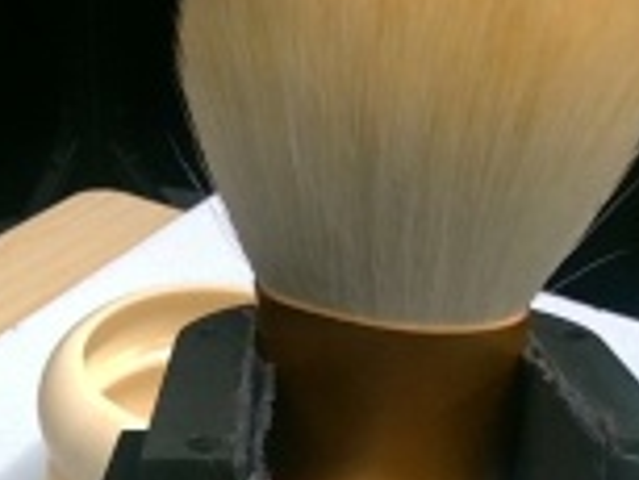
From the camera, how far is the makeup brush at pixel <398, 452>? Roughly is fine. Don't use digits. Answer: Eighty-four millimetres.
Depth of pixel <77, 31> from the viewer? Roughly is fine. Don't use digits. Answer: One thousand three hundred sixty-seven millimetres.
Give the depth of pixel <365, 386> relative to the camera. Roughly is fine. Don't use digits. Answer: Eighty-one millimetres.
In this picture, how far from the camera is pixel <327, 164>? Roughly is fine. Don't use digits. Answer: Seventy-one millimetres.
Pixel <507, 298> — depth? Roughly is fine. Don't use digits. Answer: Seventy-nine millimetres.
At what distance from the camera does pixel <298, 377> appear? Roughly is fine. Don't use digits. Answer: Eighty-five millimetres.
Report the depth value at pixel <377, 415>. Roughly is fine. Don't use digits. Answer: Eighty-three millimetres.
